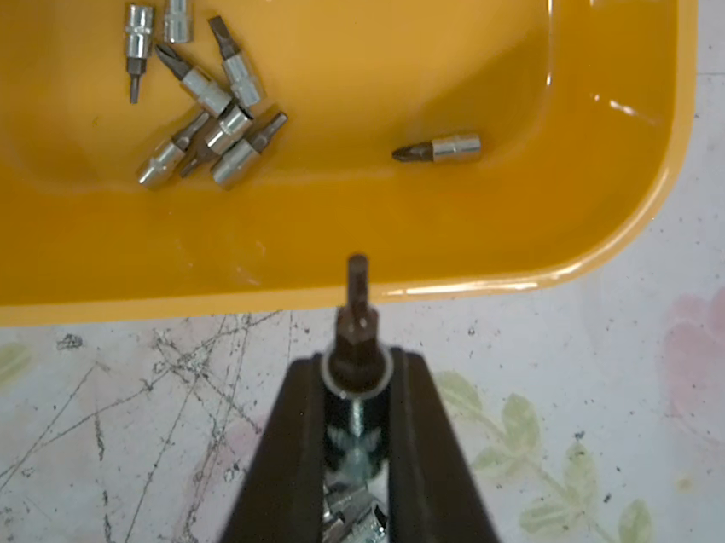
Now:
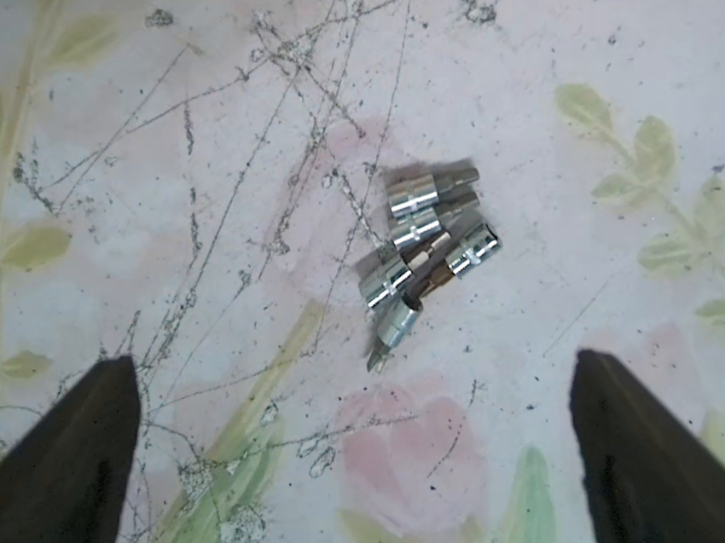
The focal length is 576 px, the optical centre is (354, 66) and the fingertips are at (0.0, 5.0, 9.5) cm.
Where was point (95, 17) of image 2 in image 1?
[12, 344]
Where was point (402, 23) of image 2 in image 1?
[286, 330]
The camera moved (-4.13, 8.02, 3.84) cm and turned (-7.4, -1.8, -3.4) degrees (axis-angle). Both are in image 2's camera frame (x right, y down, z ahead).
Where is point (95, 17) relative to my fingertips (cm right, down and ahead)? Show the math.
Match in image 1: (12, 344)
Lens distortion: small, but non-square pixels can throw off triangulation
Estimated depth: about 20.1 cm
Right of the camera = (x - centre x) * depth / focal length = (95 - 354) * 20.1 / 576 = -9.0 cm
Down from the camera = (y - centre y) * depth / focal length = (17 - 66) * 20.1 / 576 = -1.7 cm
Offset = (right, down, depth) - fingertips = (-9.0, -1.7, 20.1) - (0.0, 5.0, 9.5) = (-9.0, -6.7, 10.6) cm
Between the fingers? no
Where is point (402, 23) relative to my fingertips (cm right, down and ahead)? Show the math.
Match in image 1: (286, 330)
Lens distortion: small, but non-square pixels can throw off triangulation
Estimated depth: about 20.0 cm
Right of the camera = (x - centre x) * depth / focal length = (402 - 354) * 20.0 / 576 = 1.7 cm
Down from the camera = (y - centre y) * depth / focal length = (23 - 66) * 20.0 / 576 = -1.5 cm
Offset = (right, down, depth) - fingertips = (1.7, -1.5, 20.0) - (0.0, 5.0, 9.5) = (1.7, -6.5, 10.5) cm
Between the fingers? no
